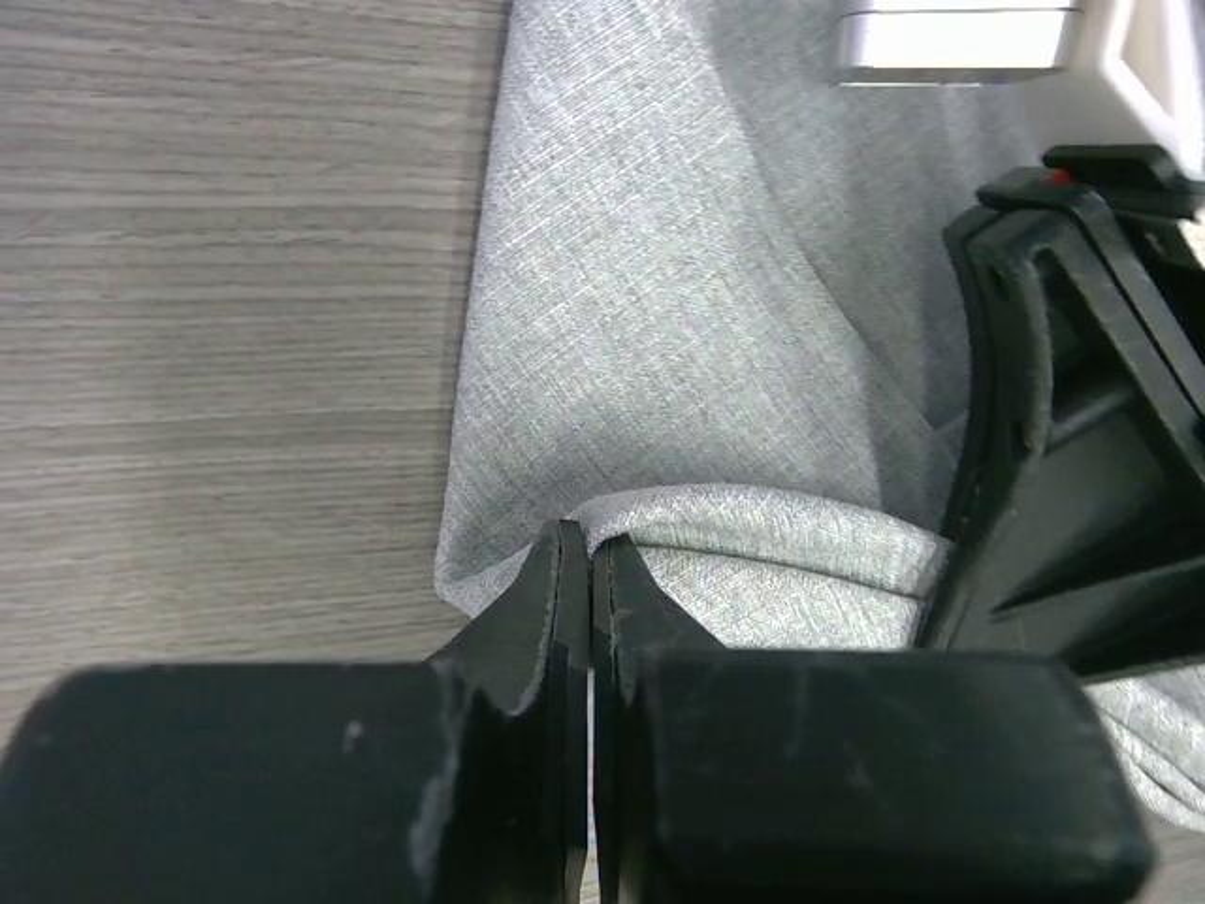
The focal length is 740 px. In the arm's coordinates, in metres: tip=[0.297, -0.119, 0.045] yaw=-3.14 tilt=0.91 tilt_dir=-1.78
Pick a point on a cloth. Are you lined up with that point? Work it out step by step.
Cloth: at (712, 358)
Going straight down, the gripper lands at: (554, 531)
Gap right in the picture ≈ 0.040 m
Gap up in the picture ≈ 0.043 m
Picture right, in the arm's axes = (cos(yaw), sin(yaw)) = (cos(-3.14), sin(-3.14)) = (-1.000, -0.002)
Picture up, in the arm's axes = (-sin(yaw), cos(yaw)) = (0.002, -1.000)
Move = gap right · picture right + gap up · picture up = 0.040 · (-1.000, -0.002) + 0.043 · (0.002, -1.000) = (-0.040, -0.043) m
New position = tip + move = (0.297, -0.119) + (-0.040, -0.043) = (0.257, -0.162) m
Distance to move = √((-0.040)² + (-0.043)²) = 0.059 m
Lined up (within 0.02 m)? 0.059 ≥ 0.02, so no
